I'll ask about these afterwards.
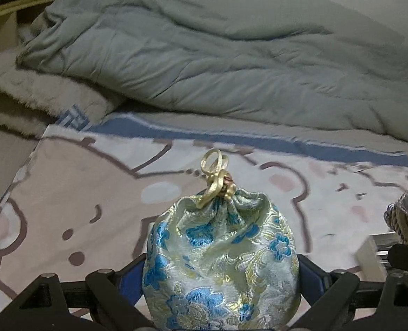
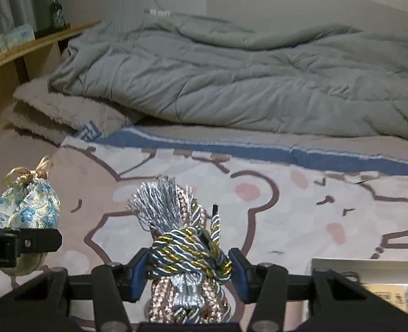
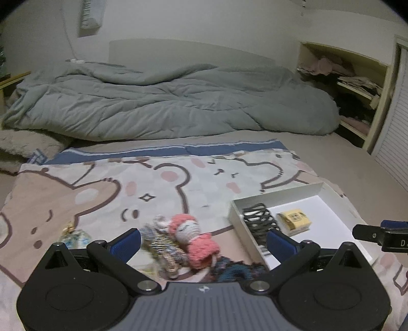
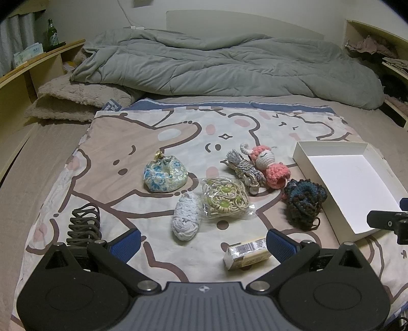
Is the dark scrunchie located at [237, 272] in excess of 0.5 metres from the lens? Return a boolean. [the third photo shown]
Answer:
false
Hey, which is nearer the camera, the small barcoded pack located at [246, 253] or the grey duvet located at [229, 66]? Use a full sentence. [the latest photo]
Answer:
Checking the small barcoded pack located at [246, 253] against the grey duvet located at [229, 66], the one with less depth is the small barcoded pack.
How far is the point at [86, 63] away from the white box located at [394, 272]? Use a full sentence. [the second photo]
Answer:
Going straight from the point at [86, 63] to the white box located at [394, 272] covers 0.826 metres.
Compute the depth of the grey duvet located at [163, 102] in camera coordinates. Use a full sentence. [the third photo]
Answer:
The grey duvet located at [163, 102] appears at a camera distance of 0.726 metres.
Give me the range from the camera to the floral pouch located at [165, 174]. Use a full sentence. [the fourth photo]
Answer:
The distance from the camera to the floral pouch located at [165, 174] comes out to 0.377 metres.
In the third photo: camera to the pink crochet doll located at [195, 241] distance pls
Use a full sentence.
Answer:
The distance between the lens and the pink crochet doll located at [195, 241] is 0.309 metres.
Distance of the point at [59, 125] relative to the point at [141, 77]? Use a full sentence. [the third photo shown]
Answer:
As the crow flies, the point at [141, 77] to the point at [59, 125] is 0.525 metres.
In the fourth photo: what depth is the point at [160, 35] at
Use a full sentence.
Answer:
Looking through the camera, the point at [160, 35] is about 0.755 metres away.
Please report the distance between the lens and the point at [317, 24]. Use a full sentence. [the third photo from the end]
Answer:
The camera is separated from the point at [317, 24] by 0.866 metres.
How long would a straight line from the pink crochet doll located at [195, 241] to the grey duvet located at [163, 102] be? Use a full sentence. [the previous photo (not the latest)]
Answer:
The actual distance between the pink crochet doll located at [195, 241] and the grey duvet located at [163, 102] is close to 0.625 metres.
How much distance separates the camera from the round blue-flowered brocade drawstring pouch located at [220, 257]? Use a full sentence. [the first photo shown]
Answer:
Measured from the camera, the round blue-flowered brocade drawstring pouch located at [220, 257] is 0.120 metres away.
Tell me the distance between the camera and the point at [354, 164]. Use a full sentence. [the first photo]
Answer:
The distance between the lens and the point at [354, 164] is 0.561 metres.
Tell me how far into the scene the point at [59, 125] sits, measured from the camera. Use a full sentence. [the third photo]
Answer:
The distance from the camera to the point at [59, 125] is 0.492 metres.
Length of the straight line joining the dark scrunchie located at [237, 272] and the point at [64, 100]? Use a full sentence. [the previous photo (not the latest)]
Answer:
The straight-line distance between the dark scrunchie located at [237, 272] and the point at [64, 100] is 0.748 metres.
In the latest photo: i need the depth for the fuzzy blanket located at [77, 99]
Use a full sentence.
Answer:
The z-distance from the camera to the fuzzy blanket located at [77, 99] is 0.537 metres.
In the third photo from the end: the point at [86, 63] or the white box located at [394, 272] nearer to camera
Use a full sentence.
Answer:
Depth-wise, of the point at [86, 63] and the white box located at [394, 272], the nearer is the white box located at [394, 272].
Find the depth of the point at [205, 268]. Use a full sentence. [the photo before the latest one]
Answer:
The distance between the lens and the point at [205, 268] is 0.307 metres.
